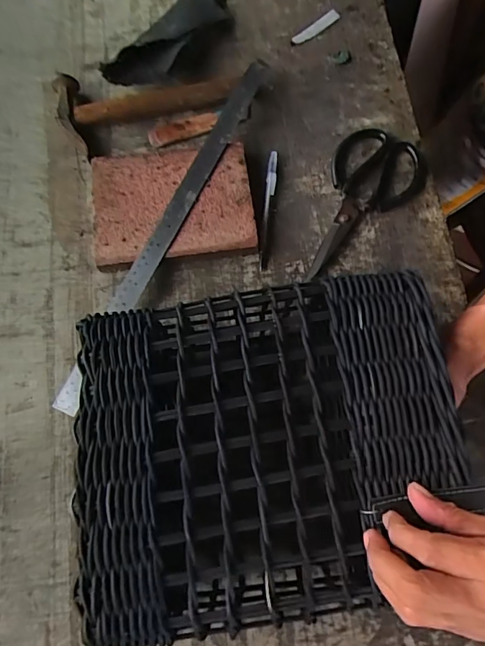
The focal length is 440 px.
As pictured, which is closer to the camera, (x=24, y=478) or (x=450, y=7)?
(x=24, y=478)

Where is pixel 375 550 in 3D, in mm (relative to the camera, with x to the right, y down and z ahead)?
(85, 145, 280)

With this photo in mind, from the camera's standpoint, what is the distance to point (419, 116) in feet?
5.184

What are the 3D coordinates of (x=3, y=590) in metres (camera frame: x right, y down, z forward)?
(-0.223, 0.250, 0.409)

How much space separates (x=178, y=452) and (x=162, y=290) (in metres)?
0.223

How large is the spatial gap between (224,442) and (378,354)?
140mm

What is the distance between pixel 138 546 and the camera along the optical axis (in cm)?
30.4

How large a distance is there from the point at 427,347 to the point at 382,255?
18.5 centimetres

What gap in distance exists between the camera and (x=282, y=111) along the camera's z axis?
56.0cm

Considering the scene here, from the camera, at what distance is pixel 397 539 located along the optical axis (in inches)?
11.12

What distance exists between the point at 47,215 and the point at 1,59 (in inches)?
10.36

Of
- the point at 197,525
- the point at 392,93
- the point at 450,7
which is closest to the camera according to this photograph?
the point at 197,525

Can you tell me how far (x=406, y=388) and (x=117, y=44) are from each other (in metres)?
0.588

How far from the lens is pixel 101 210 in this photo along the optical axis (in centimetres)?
49.9

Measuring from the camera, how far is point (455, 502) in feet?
1.004

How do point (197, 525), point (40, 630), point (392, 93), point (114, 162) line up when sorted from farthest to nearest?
point (392, 93)
point (114, 162)
point (40, 630)
point (197, 525)

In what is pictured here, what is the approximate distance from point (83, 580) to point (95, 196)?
1.268ft

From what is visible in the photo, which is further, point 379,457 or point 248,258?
point 248,258

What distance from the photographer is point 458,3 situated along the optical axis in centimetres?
135.7

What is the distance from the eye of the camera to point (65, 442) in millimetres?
448

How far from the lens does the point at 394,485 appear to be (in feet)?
1.052

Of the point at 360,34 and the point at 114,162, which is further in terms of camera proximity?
the point at 360,34

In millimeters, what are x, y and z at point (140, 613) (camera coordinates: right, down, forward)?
(-69, 198, 298)
